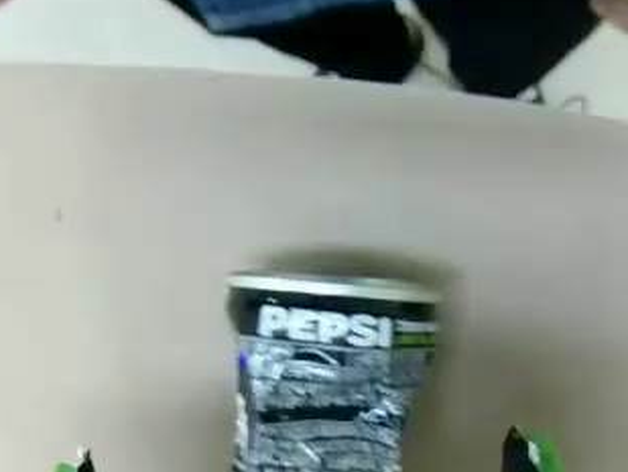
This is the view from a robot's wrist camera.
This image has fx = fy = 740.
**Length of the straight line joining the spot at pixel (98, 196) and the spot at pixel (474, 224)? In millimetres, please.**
107

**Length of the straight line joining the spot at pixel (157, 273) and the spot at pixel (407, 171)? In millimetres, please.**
75

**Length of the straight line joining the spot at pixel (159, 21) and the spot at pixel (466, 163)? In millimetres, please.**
1092

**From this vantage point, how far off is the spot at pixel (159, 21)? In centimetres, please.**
118.9

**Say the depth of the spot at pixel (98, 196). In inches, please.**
8.3

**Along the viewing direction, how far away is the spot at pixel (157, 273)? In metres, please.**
0.207

